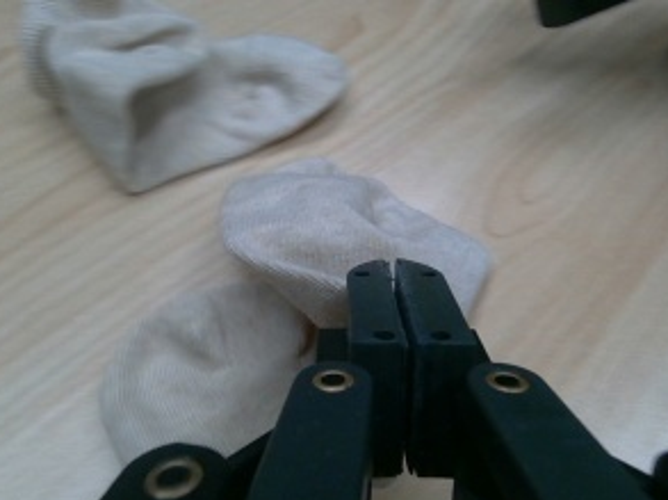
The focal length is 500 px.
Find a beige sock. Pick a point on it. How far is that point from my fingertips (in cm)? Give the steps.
Where the fingertips would meet: pixel (387, 302), depth ≈ 11.2 cm
Beige sock: pixel (176, 99), depth ≈ 18.3 cm
Ahead = object depth − fingertip depth = 18.3 − 11.2 = 7.1 cm
Right of the fingertips ≈ -7.1 cm
Down from the fingertips ≈ -7.1 cm
Distance = √(ahead² + right² + down²) = √(7.1² + (-7.1)² + (-7.1)²) = 12.3 cm
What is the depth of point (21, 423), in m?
0.128
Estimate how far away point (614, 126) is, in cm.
20.3
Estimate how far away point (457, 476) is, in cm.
7.8
